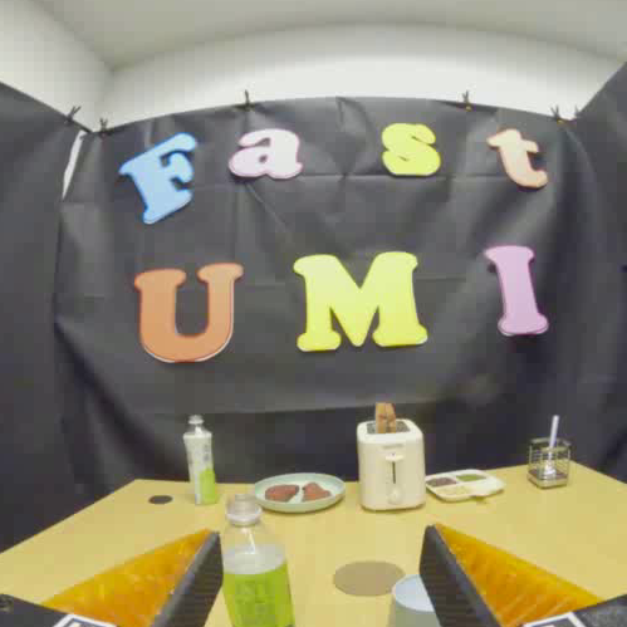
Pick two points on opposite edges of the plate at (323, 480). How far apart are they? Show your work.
True size: about 20.1 cm
Edge pixels: (251, 492), (343, 492)
Size in the image = 343 - 251 = 92 px
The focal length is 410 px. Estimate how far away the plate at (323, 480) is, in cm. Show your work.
Depth = focal length * true size / size in the image = 410 * 20.1 / 92 = 89.6 cm
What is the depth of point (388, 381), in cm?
104.1
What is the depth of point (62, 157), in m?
0.932
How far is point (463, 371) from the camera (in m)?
1.037
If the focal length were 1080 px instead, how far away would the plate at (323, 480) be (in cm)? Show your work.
Depth = focal length * true size / size in the image = 1080 * 20.1 / 92 = 236.0 cm
